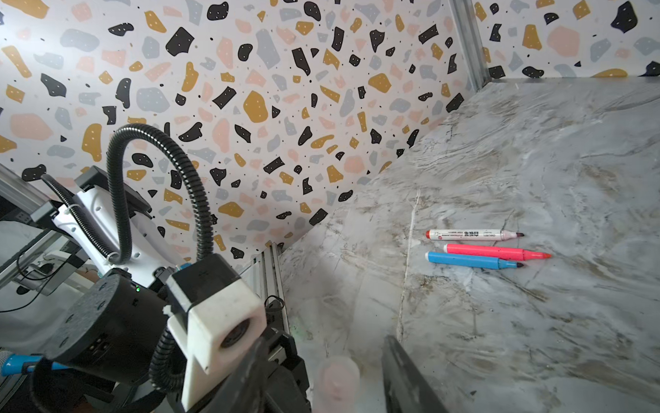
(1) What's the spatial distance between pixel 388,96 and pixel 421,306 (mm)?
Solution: 512
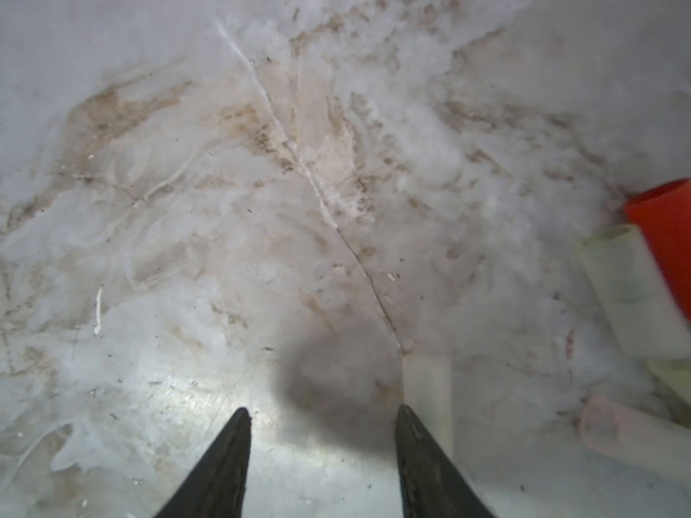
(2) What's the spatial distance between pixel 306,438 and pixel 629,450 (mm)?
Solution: 106
